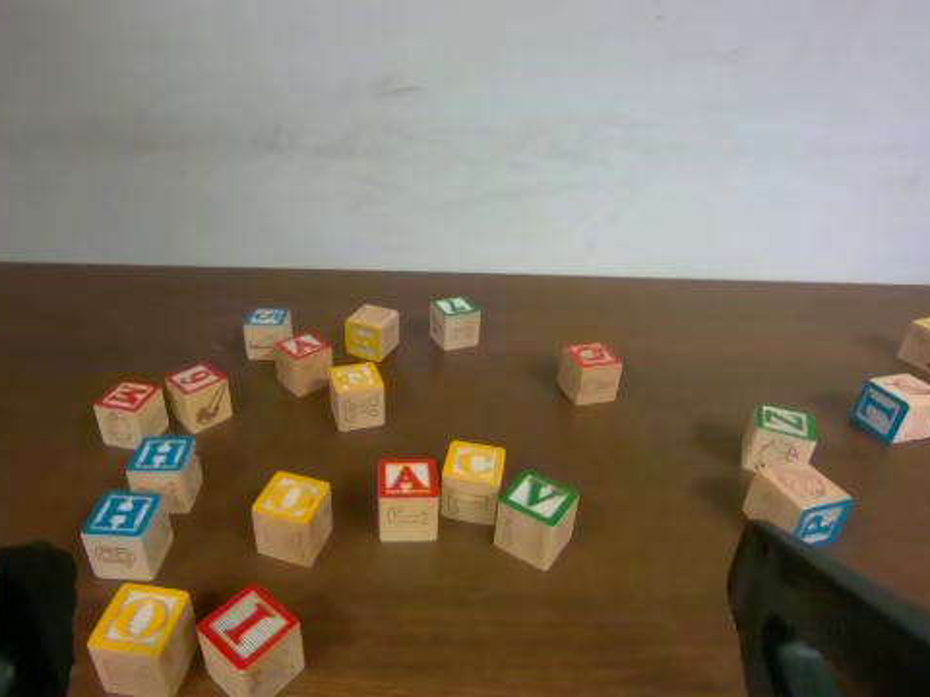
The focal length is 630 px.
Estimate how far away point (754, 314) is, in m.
0.539
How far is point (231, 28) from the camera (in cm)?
53.0
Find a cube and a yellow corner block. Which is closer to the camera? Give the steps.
Cube: pixel (899, 407), depth ≈ 37.7 cm
Yellow corner block: pixel (138, 620), depth ≈ 25.0 cm
Depths: 25.0 < 37.7
Closer to the camera: yellow corner block
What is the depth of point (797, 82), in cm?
51.3
